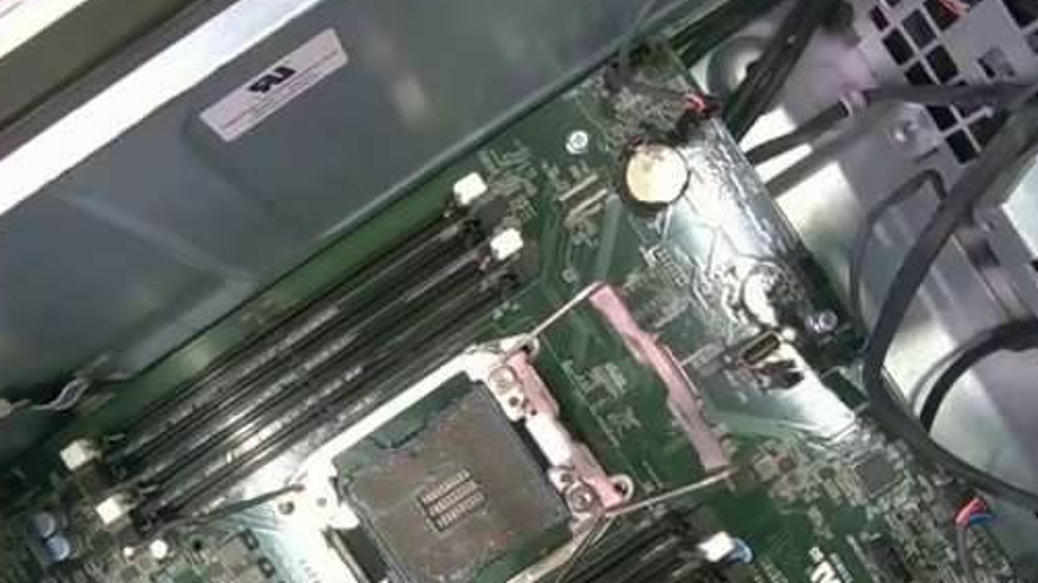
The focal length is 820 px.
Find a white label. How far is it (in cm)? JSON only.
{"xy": [269, 89], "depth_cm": 15.9}
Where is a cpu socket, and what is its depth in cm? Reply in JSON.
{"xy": [447, 503], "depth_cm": 27.0}
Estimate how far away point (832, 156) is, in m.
0.287
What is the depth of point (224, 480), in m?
0.270
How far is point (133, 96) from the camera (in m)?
0.122
